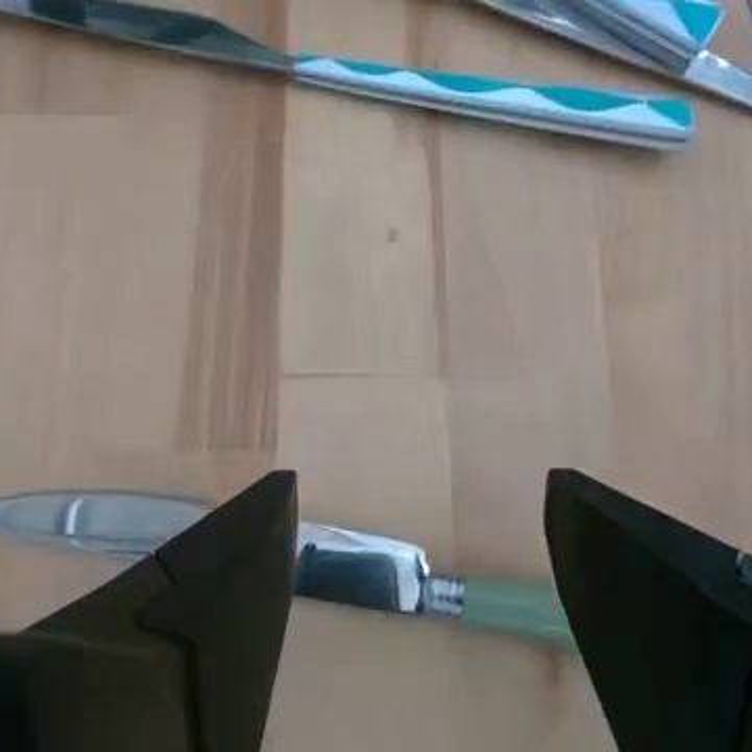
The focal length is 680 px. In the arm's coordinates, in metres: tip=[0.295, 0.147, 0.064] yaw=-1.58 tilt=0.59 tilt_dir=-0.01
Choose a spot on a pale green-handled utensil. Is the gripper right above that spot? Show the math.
Pale green-handled utensil: at (362, 571)
Where the gripper would land: (394, 510)
Error right in the picture ≈ -0.008 m
Error up in the picture ≈ -0.015 m
Picture right, in the arm's axes = (cos(yaw), sin(yaw)) = (cos(-1.58), sin(-1.58)) = (-0.009, -1.000)
Picture up, in the arm's axes = (-sin(yaw), cos(yaw)) = (1.000, -0.009)
Move = error right * picture right + error up * picture up = -0.008 * (-0.009, -1.000) + (-0.015) * (1.000, -0.009) = (-0.015, 0.008) m
New position = tip + move = (0.295, 0.147) + (-0.015, 0.008) = (0.280, 0.155) m
Length of the move = sqrt((-0.015)^2 + 0.008^2) = 0.017 m
Lined up (within 0.02 m)? 0.017 < 0.02, so yes
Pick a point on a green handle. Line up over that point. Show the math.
Green handle: at (510, 606)
Where the gripper would land: (394, 510)
Error right in the picture ≈ 0.028 m
Error up in the picture ≈ -0.023 m
Picture right, in the arm's axes = (cos(yaw), sin(yaw)) = (cos(-1.58), sin(-1.58)) = (-0.009, -1.000)
Picture up, in the arm's axes = (-sin(yaw), cos(yaw)) = (1.000, -0.009)
Move = error right * picture right + error up * picture up = 0.028 * (-0.009, -1.000) + (-0.023) * (1.000, -0.009) = (-0.023, -0.028) m
New position = tip + move = (0.295, 0.147) + (-0.023, -0.028) = (0.272, 0.119) m
Length of the move = sqrt((-0.023)^2 + (-0.028)^2) = 0.036 m
Already lined up (within 0.02 m)? 0.036 >= 0.02, so no
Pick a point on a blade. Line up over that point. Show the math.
Blade: at (195, 40)
Where the gripper would land: (394, 510)
Error right in the picture ≈ -0.058 m
Error up in the picture ≈ 0.135 m
Picture right, in the arm's axes = (cos(yaw), sin(yaw)) = (cos(-1.58), sin(-1.58)) = (-0.009, -1.000)
Picture up, in the arm's axes = (-sin(yaw), cos(yaw)) = (1.000, -0.009)
Move = error right * picture right + error up * picture up = -0.058 * (-0.009, -1.000) + 0.135 * (1.000, -0.009) = (0.136, 0.057) m
New position = tip + move = (0.295, 0.147) + (0.136, 0.057) = (0.431, 0.204) m
Length of the move = sqrt(0.136^2 + 0.057^2) = 0.147 m
Already lined up (within 0.02 m)? 0.147 >= 0.02, so no
